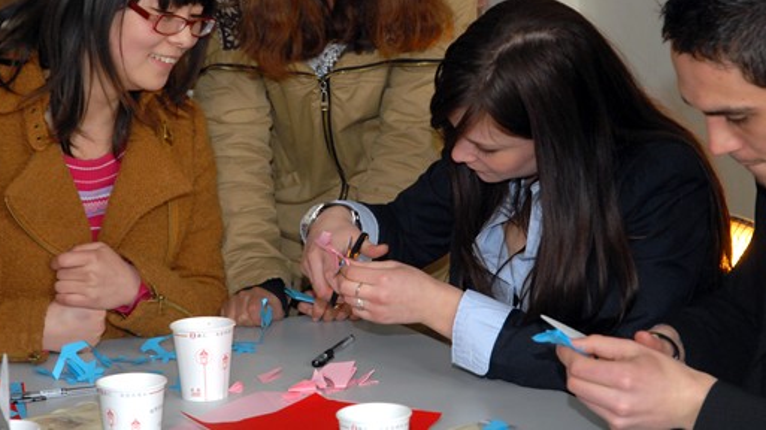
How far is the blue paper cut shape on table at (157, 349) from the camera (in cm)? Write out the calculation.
Endpoints: (139, 349), (173, 349)
True span: about 5.6 cm
Span in the image = 173 - 139 = 34 px
Focal length: about 1400 px
Depth = focal length * true span / span in the image = 1400 * 5.6 / 34 = 230.6 cm
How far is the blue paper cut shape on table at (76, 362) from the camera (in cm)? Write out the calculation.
Endpoints: (41, 369), (104, 369)
True span: about 10.1 cm
Span in the image = 104 - 41 = 63 px
Depth = focal length * true span / span in the image = 1400 * 10.1 / 63 = 224.4 cm
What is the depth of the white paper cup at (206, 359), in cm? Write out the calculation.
Endpoints: (202, 316), (202, 402)
True span: about 12.7 cm
Span in the image = 402 - 316 = 86 px
Depth = focal length * true span / span in the image = 1400 * 12.7 / 86 = 206.7 cm
